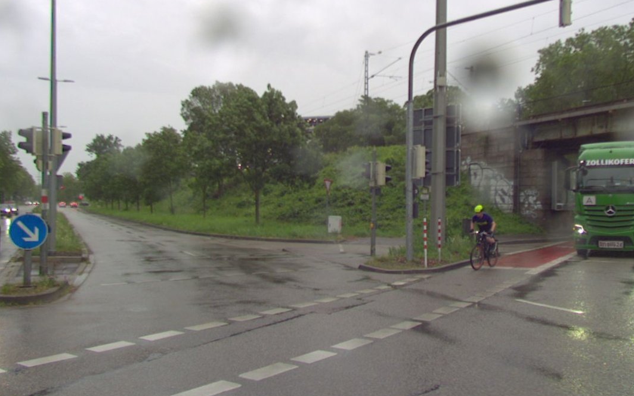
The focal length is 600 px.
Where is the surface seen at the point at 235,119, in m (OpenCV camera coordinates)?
(-4.77, -4.46, 35.14)

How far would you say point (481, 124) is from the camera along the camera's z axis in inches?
1515

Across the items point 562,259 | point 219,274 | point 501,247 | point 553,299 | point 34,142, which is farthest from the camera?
point 562,259

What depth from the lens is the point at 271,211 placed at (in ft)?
147

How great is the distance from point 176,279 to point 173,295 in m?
2.71

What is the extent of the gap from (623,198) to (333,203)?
2237cm

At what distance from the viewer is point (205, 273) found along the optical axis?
47.0 ft

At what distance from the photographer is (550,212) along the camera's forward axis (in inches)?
1346

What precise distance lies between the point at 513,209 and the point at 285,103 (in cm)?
1493

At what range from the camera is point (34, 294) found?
9698mm

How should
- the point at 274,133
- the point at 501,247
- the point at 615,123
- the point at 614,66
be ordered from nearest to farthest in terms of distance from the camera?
the point at 501,247
the point at 615,123
the point at 274,133
the point at 614,66

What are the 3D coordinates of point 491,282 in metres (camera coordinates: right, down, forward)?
(3.75, 1.76, 12.66)

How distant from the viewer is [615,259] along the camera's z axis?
18.5 meters

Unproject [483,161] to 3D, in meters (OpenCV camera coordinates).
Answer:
(10.56, -2.28, 37.15)

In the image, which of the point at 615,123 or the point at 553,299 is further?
the point at 615,123

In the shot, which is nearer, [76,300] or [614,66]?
[76,300]

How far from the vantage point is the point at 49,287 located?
406 inches

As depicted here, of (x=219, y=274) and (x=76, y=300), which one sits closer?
(x=76, y=300)

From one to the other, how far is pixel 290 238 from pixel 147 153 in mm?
39086

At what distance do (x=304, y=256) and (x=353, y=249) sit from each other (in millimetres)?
5072

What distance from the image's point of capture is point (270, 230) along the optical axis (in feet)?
107

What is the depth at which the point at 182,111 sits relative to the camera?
68.1 m

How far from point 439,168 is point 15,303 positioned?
12988 millimetres
